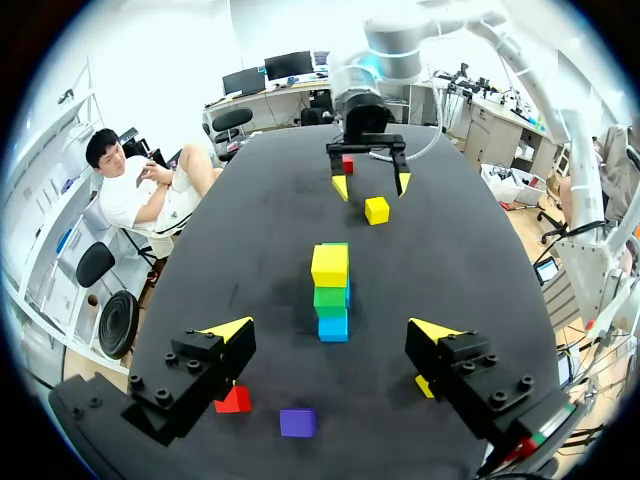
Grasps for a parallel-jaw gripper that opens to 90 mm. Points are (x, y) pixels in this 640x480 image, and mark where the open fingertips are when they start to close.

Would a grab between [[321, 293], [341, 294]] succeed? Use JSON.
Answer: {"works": false, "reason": "too_narrow"}

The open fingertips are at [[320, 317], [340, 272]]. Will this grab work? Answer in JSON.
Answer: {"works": false, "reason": "finger_hits_object"}

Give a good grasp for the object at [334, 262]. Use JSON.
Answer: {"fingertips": [[304, 293], [358, 293]]}

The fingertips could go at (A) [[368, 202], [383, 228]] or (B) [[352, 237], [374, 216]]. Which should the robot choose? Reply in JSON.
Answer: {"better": "A", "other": "finger_hits_object"}

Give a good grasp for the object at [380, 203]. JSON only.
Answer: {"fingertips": [[360, 218], [390, 211]]}

